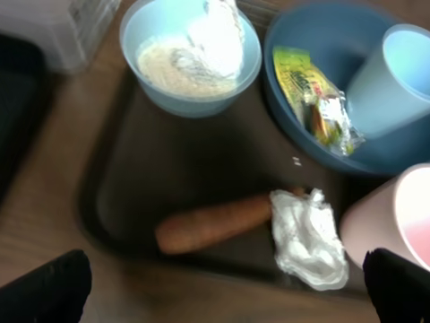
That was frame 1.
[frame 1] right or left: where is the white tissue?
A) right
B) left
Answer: A) right
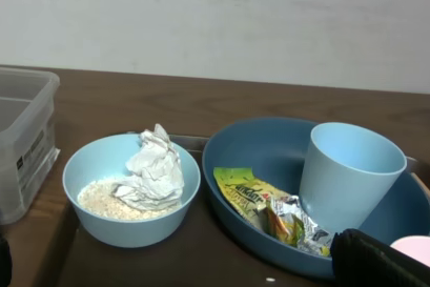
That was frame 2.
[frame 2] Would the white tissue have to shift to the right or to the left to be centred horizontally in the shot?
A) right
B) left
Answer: A) right
